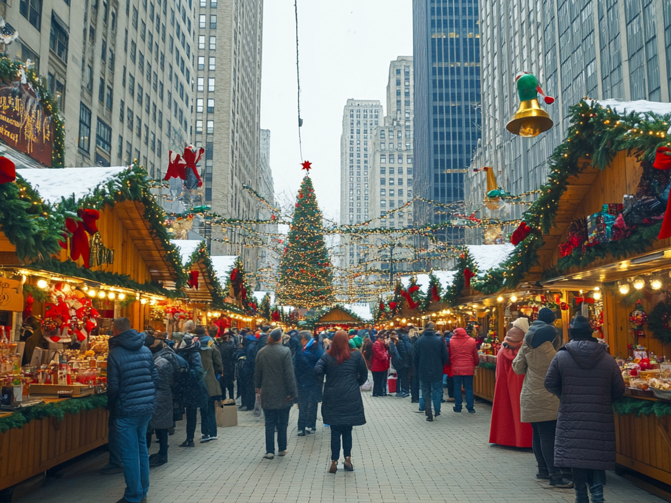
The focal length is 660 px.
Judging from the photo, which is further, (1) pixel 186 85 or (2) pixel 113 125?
(1) pixel 186 85

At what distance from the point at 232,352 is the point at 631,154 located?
10.6m

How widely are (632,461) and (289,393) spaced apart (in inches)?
184

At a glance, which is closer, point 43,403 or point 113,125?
point 43,403

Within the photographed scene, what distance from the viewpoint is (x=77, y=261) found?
10067mm

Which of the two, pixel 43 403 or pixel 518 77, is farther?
pixel 518 77

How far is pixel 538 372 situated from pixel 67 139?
29.4 m

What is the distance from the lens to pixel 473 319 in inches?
984

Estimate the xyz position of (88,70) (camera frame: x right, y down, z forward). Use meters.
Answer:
(-14.17, -10.39, 37.91)

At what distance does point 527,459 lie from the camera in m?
9.53

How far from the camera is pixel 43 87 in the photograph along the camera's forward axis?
11604 millimetres

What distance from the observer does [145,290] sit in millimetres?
13319

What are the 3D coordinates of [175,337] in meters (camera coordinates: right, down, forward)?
(-2.61, 1.40, 10.84)

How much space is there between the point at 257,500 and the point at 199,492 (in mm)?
853

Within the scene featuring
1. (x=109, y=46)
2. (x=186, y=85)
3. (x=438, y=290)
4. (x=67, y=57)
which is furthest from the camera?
(x=186, y=85)

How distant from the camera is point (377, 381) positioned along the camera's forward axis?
20060 millimetres

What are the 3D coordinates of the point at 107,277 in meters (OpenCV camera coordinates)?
(-3.80, 0.44, 11.03)

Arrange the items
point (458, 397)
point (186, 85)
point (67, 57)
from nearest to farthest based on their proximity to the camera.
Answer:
point (458, 397), point (67, 57), point (186, 85)

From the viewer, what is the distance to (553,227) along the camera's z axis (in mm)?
11839

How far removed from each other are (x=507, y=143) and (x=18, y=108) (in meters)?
66.9

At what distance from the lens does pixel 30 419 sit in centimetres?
755

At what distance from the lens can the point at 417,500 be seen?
7.20m

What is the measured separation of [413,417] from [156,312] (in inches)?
261
